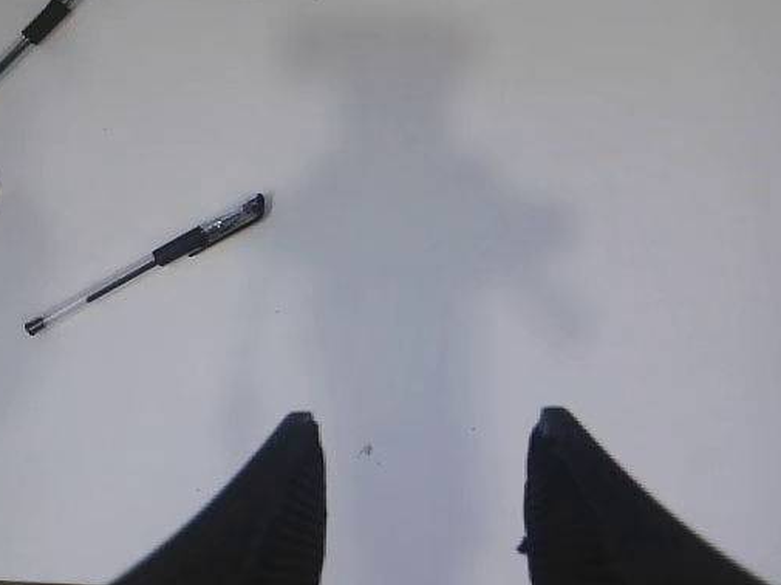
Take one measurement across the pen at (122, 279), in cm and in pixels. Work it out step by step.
True size ~ 15.2 cm
Edge pixels: (26, 331), (265, 204)
Size in the image = sqrt((265 - 26)**2 + (331 - 204)**2) = 271 px
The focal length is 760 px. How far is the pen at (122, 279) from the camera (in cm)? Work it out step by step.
Distance = focal length * true size / size in the image = 760 * 15.2 / 271 = 42.6 cm
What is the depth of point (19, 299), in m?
0.437
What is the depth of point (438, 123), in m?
0.417
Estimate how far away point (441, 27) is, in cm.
42.4
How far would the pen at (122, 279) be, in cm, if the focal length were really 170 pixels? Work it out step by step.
Distance = focal length * true size / size in the image = 170 * 15.2 / 271 = 9.5 cm
